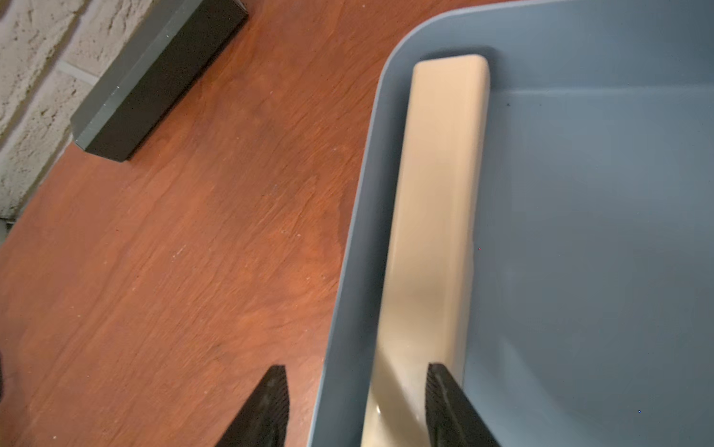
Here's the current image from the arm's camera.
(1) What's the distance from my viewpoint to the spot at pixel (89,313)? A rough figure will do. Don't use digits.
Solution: Twenty-six centimetres
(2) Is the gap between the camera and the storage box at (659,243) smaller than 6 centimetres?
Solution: No
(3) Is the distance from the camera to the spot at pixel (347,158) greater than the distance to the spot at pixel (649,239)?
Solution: Yes
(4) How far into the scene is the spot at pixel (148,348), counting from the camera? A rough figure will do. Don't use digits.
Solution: Twenty-two centimetres
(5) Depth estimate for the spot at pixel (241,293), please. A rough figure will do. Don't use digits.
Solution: Nineteen centimetres
